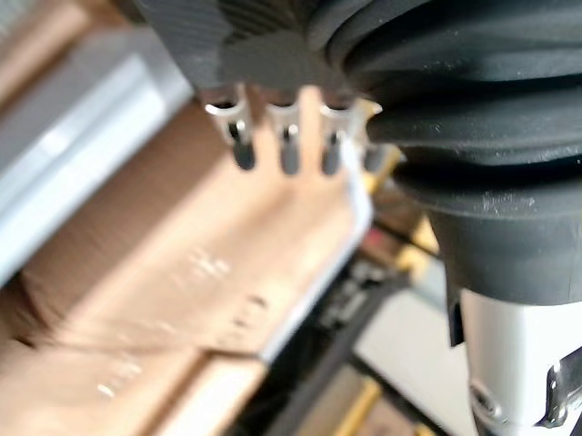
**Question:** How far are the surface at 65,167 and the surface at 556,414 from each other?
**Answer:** roughly 9.4 in

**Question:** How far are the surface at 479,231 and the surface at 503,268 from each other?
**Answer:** roughly 0.6 in

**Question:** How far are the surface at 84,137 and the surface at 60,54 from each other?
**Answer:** roughly 1.4 in

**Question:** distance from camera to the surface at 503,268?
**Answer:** roughly 3.2 in

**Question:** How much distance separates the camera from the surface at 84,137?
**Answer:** roughly 5.4 in

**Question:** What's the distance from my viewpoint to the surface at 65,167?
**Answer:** roughly 5.4 in

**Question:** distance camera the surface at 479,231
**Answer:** roughly 3.0 in

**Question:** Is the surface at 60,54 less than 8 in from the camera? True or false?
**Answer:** true

